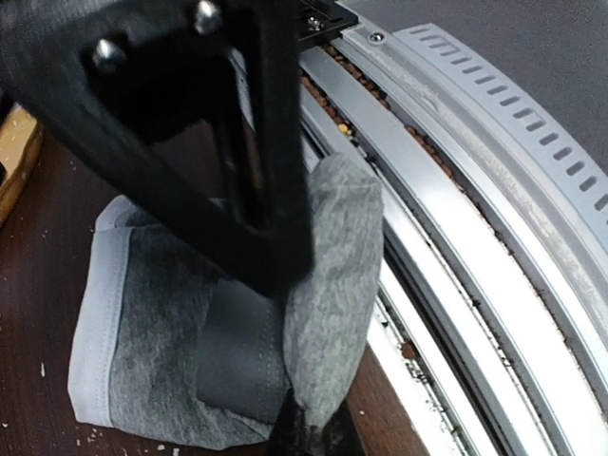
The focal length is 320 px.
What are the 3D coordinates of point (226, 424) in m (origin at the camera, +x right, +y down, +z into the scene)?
(-0.033, 0.072, 0.106)

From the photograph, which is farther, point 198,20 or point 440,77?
point 440,77

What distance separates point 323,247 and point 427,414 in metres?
0.09

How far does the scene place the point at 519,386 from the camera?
10.2 cm

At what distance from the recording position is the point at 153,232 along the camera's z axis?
0.14 m

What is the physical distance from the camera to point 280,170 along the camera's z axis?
6.5cm

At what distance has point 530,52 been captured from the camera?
6.75 inches

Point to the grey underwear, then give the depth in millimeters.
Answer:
[152,361], 119 millimeters

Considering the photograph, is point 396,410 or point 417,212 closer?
point 396,410

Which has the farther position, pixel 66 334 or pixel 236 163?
pixel 66 334

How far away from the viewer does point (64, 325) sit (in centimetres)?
14.5

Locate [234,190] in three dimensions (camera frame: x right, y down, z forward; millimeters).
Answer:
(-28, -17, 112)

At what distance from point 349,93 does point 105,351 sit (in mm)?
192

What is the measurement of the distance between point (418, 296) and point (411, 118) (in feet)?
0.32

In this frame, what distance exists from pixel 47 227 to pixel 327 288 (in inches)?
8.80

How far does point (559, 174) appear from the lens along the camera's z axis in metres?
0.13

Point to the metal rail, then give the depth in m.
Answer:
(456,190), 0.140 m

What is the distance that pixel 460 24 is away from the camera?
194 mm

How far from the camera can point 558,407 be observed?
0.300ft
